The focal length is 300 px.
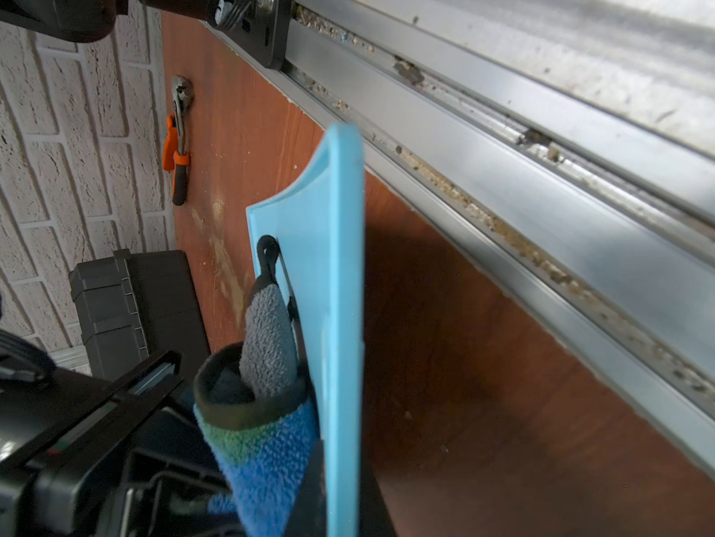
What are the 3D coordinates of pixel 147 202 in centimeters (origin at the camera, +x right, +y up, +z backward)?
(-43.2, 12.6, -59.5)

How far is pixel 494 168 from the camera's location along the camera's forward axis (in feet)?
0.395

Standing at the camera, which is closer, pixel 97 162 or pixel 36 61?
pixel 36 61

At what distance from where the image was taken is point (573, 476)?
116 mm

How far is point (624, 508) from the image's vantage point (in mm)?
106

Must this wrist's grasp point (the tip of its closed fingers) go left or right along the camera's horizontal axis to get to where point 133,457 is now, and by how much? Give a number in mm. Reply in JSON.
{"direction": "left", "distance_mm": 93}

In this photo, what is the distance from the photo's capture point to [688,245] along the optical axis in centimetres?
8.7

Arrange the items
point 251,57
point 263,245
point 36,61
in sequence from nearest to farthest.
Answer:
point 263,245 → point 251,57 → point 36,61

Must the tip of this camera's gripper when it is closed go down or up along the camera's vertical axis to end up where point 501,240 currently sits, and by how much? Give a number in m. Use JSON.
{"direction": "up", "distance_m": 0.063}

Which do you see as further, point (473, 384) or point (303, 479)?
point (473, 384)

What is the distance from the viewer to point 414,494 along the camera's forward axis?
0.189 meters

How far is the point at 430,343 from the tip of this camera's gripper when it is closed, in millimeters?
78

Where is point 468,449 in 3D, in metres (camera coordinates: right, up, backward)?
(0.054, -0.084, -0.150)

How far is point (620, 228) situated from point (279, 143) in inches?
8.49

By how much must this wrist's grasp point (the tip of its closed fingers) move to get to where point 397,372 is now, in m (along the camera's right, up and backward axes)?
(0.028, -0.005, -0.086)

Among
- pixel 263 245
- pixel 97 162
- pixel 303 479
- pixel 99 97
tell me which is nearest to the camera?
pixel 303 479

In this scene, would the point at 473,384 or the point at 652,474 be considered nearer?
the point at 652,474

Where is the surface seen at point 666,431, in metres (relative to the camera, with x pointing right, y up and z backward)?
(0.093, -0.046, -0.095)

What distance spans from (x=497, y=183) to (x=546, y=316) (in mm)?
50

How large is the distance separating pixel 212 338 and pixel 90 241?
1.044 feet

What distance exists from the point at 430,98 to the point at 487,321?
0.094 meters

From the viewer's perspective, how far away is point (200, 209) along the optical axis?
0.453 meters

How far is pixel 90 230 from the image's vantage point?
0.563m

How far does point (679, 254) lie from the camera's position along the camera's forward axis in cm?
8.7

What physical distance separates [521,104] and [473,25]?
3.5cm

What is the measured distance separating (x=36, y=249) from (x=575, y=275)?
2.607 feet

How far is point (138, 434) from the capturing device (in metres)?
0.126
